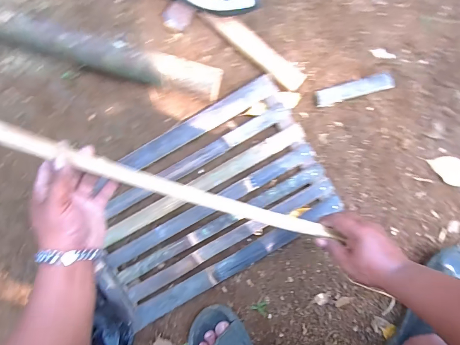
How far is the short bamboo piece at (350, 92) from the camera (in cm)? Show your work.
Edge pixels: (315, 101), (393, 78)
Actual size ≈ 15.3 cm
Apparent size = √((393 - 315)² + (101 - 78)²) = 81 px
Focal length ≈ 320 px
Depth = focal length · actual size / apparent size = 320 · 15.3 / 81 = 60.4 cm
